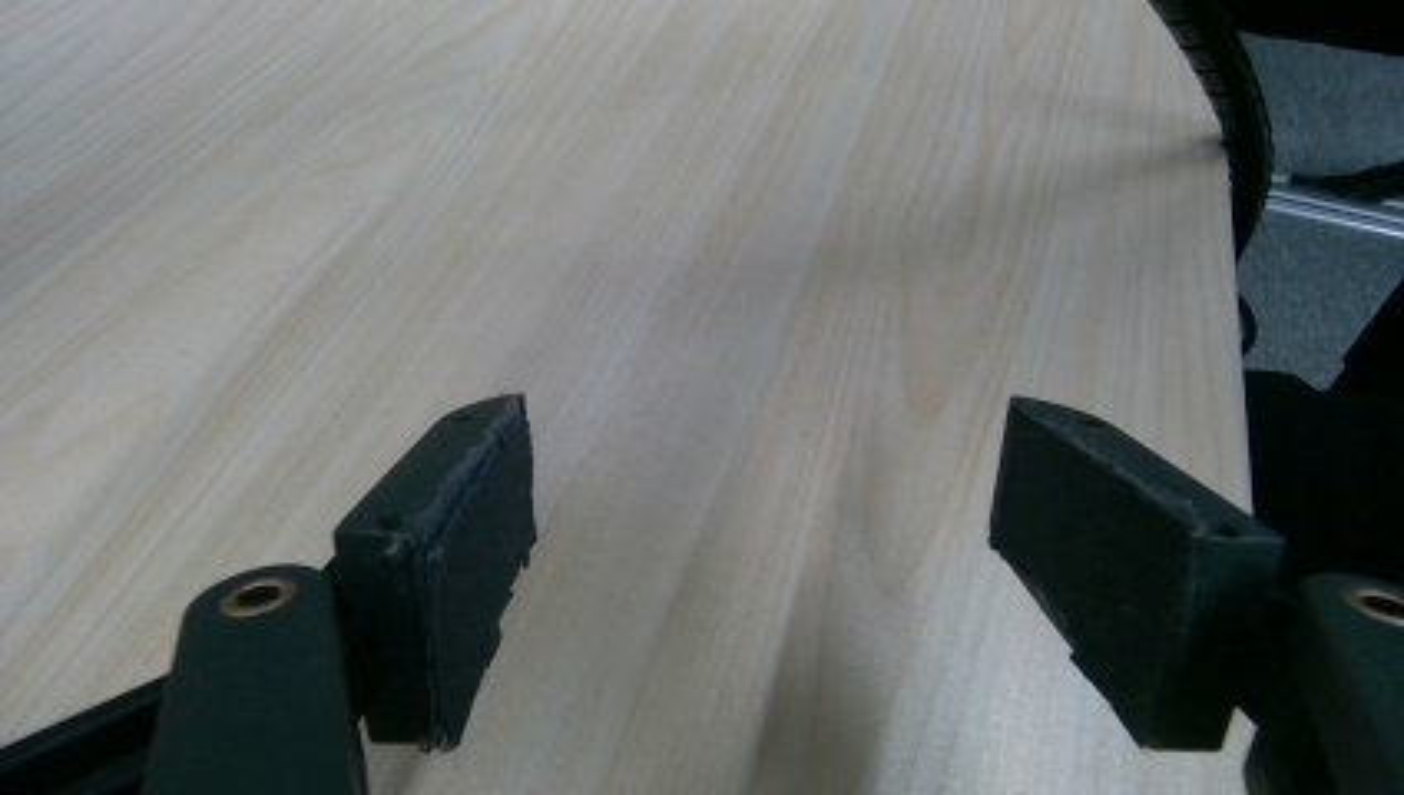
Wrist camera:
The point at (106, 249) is 0.0 inches above the table.
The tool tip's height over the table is 1.6 inches.
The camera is 5.5 inches above the table.
